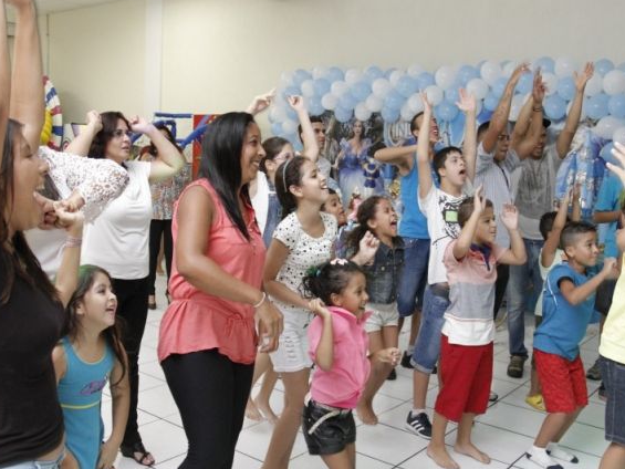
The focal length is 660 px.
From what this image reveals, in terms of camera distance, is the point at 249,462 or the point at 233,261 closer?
the point at 233,261

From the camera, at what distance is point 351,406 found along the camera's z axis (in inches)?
96.3

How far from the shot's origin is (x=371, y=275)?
11.3 feet

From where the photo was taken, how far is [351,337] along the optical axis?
2517 millimetres

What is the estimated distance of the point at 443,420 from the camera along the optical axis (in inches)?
126

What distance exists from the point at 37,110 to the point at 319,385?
1421 millimetres

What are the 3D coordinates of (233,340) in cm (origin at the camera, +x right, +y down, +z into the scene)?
(-24, 32, 199)

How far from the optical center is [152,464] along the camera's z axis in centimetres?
296

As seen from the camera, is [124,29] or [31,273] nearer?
[31,273]

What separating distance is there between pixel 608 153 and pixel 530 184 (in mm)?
645

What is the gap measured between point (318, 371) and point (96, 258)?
1.01m

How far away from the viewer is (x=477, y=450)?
10.8 ft

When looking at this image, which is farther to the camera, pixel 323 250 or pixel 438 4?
pixel 438 4

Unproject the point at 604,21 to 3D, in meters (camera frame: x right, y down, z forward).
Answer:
(2.66, -1.94, 6.12)

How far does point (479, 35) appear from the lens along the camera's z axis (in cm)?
682

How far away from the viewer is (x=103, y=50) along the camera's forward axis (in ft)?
35.4

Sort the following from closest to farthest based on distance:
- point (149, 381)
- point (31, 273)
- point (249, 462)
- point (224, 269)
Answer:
point (31, 273) < point (224, 269) < point (249, 462) < point (149, 381)

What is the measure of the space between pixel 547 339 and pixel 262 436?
147 cm

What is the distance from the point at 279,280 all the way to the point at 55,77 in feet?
34.3

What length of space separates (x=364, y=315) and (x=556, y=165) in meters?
3.66

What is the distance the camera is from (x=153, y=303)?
5850 mm

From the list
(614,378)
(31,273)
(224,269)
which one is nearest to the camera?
(31,273)

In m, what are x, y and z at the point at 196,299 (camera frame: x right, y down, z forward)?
(-0.35, 0.19, 1.97)
